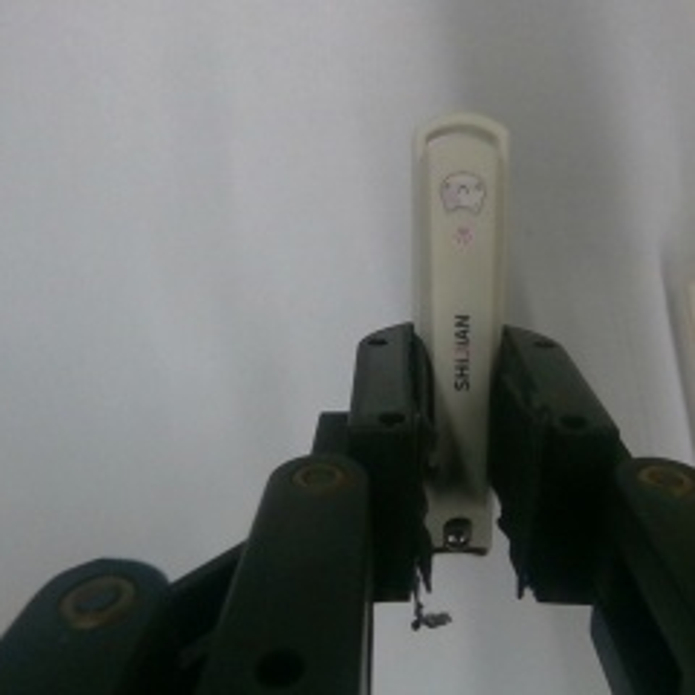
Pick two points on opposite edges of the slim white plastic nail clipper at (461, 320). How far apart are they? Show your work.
True size ≈ 6.3 cm
Edges: (461, 114), (461, 551)
Size in pixels = 551 - 114 = 437 px
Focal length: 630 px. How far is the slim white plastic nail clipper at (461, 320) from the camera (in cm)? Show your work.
Distance = focal length · true size / size in pixels = 630 · 6.3 / 437 = 9.1 cm
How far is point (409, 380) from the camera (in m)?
0.086
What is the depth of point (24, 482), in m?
0.192
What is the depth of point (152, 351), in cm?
19.3
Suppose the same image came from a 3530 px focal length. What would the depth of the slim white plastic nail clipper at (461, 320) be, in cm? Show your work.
Distance = focal length · true size / size in pixels = 3530 · 6.3 / 437 = 50.9 cm
